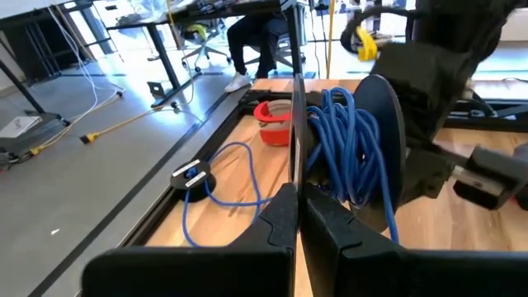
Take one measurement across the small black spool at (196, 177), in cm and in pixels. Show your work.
Actual span ≈ 6.1 cm
Opposite edges: (183, 191), (209, 165)
Apparent span = sqrt((209 - 183)^2 + (191 - 165)^2) = 37 px
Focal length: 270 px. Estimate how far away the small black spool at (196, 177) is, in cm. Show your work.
Depth = focal length * actual span / apparent span = 270 * 6.1 / 37 = 44.5 cm
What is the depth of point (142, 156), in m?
2.188
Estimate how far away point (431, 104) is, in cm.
19.7
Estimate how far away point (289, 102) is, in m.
0.527
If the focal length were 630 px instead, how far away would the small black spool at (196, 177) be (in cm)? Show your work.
Depth = focal length * actual span / apparent span = 630 * 6.1 / 37 = 103.9 cm
